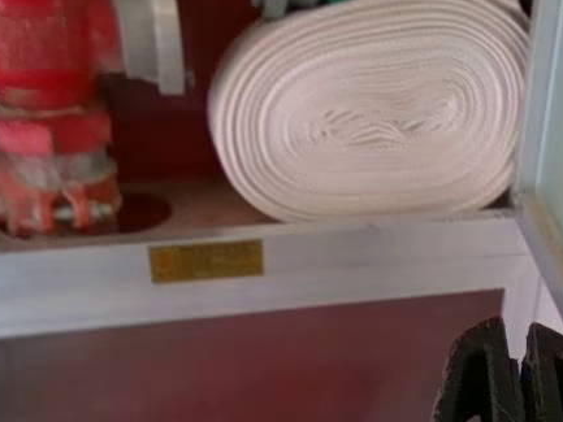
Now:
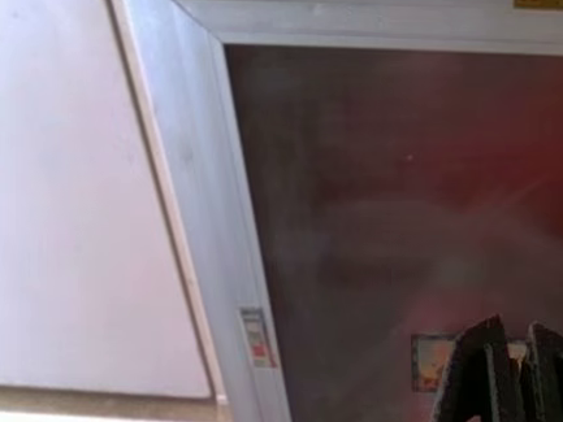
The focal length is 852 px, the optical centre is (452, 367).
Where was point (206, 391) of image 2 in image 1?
out of view
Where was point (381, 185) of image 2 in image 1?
out of view
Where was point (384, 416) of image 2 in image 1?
out of view
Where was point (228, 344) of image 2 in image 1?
out of view
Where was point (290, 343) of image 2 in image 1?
out of view
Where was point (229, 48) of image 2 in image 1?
out of view
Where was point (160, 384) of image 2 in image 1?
out of view
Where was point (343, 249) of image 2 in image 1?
out of view
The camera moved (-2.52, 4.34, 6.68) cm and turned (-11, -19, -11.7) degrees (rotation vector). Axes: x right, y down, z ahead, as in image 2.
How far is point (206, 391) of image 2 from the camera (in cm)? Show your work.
In image 1: out of view, so can't triangulate
Depth by eye ≈ 132.9 cm
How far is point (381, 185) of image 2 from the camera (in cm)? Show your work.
In image 1: out of view, so can't triangulate
Depth by eye ≈ 78.0 cm
